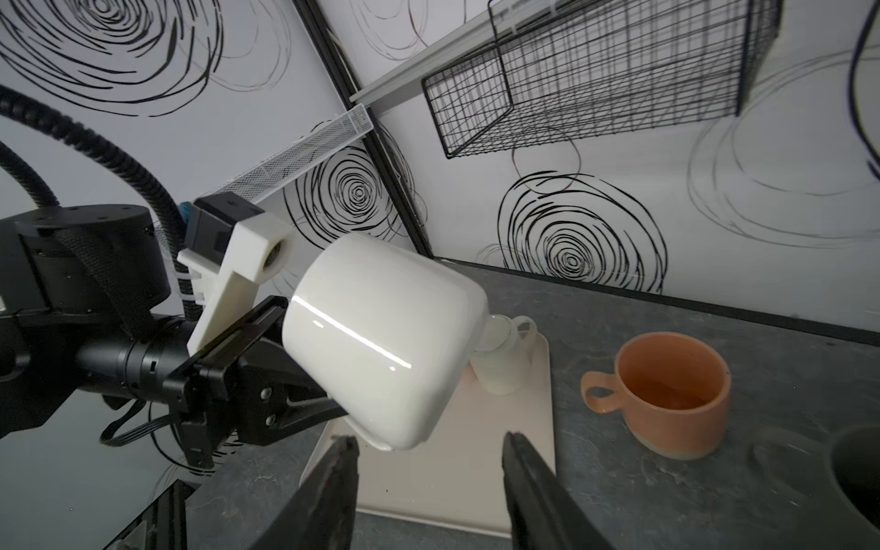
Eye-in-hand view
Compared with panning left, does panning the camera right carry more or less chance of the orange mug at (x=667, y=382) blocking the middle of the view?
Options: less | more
more

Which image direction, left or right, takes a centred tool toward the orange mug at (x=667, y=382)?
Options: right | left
right

